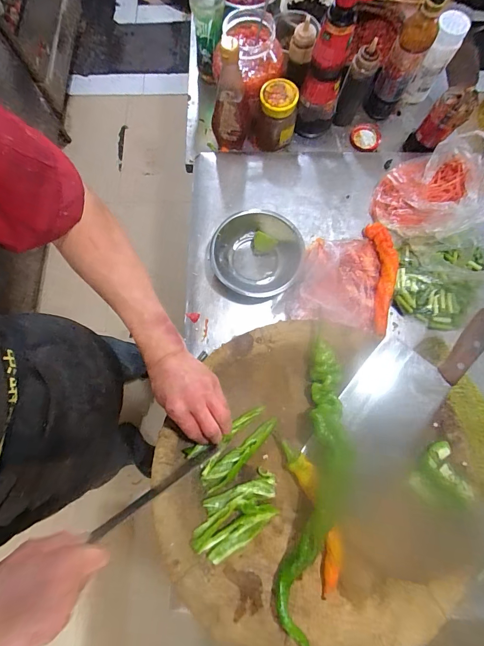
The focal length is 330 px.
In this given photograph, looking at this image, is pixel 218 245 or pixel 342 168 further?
pixel 342 168

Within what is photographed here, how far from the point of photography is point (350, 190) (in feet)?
2.163

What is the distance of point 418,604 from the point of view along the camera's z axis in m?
0.427

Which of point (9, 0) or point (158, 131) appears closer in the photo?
point (9, 0)

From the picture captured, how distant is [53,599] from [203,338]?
381 mm

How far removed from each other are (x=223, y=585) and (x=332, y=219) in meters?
0.603

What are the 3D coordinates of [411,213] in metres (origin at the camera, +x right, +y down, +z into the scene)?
(0.307, -0.202, 0.605)

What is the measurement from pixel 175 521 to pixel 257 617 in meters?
0.141

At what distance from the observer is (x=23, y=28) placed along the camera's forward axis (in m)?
1.068

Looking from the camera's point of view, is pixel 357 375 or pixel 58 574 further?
pixel 357 375

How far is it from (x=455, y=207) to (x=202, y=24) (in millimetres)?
582

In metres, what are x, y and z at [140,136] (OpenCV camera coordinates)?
(-0.487, -0.895, 1.523)

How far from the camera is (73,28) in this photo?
1.534 meters

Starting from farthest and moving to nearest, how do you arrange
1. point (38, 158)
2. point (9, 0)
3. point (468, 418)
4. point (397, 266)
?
point (9, 0)
point (397, 266)
point (468, 418)
point (38, 158)

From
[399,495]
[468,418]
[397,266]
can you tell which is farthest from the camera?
[397,266]

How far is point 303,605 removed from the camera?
1.398ft

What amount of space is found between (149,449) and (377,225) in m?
1.109

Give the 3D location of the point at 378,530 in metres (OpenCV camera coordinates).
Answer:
(0.170, 0.256, 0.441)

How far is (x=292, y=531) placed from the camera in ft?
1.439

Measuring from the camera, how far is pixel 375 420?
468 mm

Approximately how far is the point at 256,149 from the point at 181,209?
2.806 ft

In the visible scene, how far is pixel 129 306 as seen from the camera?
0.402 metres

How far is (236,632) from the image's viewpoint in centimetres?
41.6
